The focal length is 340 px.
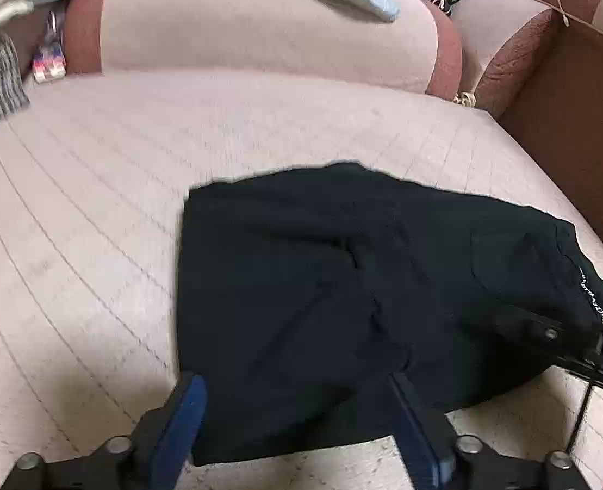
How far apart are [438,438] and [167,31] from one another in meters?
0.607

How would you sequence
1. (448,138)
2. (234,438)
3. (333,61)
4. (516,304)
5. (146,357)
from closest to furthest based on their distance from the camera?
(234,438) < (146,357) < (516,304) < (448,138) < (333,61)

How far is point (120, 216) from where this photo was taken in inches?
8.52

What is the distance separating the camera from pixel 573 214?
426mm

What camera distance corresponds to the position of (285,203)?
0.774 feet

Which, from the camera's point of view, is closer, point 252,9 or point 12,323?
point 12,323

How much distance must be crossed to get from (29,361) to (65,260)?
74 millimetres

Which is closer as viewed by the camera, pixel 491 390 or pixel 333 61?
pixel 491 390

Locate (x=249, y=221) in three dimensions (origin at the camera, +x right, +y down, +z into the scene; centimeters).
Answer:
(-3.4, -1.6, 21.5)

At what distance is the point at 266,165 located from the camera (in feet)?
0.955

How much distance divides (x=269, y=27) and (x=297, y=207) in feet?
1.404

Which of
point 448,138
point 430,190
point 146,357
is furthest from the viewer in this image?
point 448,138

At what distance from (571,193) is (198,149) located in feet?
2.241

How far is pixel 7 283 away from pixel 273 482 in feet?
0.676

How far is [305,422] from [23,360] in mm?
160

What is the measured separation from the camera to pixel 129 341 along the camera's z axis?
156mm

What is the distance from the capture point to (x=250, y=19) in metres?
0.463

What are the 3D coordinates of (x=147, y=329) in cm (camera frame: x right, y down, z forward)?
(-8.4, 4.4, 16.4)

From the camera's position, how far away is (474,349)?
183 mm

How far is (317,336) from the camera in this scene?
17.2 centimetres

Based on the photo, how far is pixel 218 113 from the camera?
34.7 cm

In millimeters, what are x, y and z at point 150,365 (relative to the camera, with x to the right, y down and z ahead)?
(-78, 60, 150)
